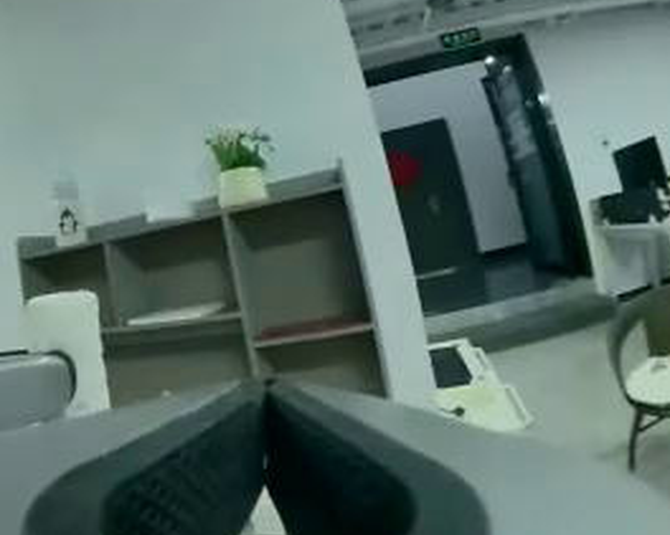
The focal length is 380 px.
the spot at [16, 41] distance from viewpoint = 0.87 metres.
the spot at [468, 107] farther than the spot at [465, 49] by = 0.65 metres.
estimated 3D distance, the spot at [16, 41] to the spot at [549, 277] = 3.95 metres.
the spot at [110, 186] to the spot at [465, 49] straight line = 3.21 metres.
